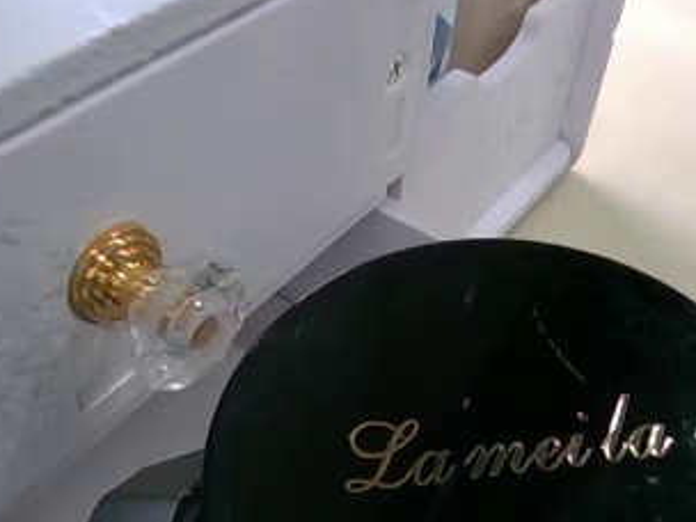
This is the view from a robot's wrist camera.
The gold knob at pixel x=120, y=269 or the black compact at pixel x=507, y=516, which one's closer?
The black compact
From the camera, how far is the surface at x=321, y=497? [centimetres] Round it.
Approximately 7 cm
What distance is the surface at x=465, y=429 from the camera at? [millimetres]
Approximately 73 mm
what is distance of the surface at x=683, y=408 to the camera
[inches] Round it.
Approximately 3 in
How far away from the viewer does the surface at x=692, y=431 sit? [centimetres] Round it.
Approximately 7 cm
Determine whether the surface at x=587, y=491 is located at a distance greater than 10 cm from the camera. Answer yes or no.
No
